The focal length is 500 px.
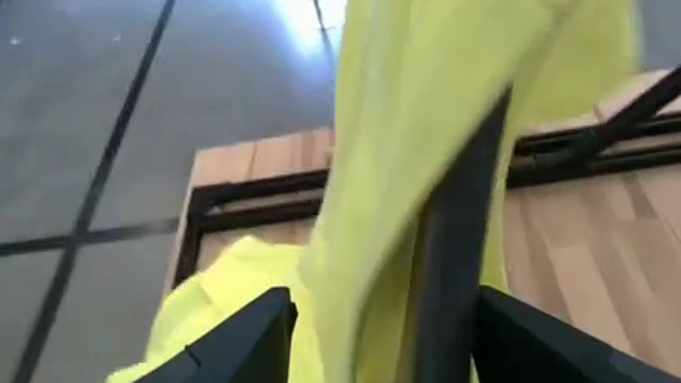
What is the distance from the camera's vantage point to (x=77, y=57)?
10.024 ft

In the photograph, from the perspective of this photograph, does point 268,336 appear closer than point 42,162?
Yes

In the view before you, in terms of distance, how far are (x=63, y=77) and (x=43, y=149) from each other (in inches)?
26.12

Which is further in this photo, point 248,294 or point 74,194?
point 74,194

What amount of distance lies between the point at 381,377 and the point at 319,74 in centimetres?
233.8

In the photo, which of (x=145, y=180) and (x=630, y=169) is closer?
(x=630, y=169)

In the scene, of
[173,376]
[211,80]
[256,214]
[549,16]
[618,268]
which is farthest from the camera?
[211,80]

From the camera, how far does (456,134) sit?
0.094 meters

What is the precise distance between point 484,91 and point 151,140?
7.910 ft

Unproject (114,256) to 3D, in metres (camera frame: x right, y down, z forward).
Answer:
(-0.858, 0.246, 1.873)

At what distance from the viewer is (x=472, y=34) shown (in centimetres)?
9.2

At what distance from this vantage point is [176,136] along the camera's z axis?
230.3 centimetres

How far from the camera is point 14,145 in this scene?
256.0 centimetres

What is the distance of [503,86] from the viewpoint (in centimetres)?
9.1

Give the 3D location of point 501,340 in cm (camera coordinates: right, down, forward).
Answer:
(2.9, 2.7, 8.8)

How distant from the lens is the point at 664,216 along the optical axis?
578 mm

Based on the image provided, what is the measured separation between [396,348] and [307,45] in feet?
8.504

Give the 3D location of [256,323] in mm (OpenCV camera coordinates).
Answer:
(-14, 22, 83)

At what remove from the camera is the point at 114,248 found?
189.9 cm

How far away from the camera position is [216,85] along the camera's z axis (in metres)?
2.507

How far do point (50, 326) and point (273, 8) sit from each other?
205.4 centimetres

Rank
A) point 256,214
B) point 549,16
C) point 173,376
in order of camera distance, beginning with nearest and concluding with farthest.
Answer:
1. point 173,376
2. point 549,16
3. point 256,214

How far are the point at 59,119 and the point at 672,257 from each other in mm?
2827
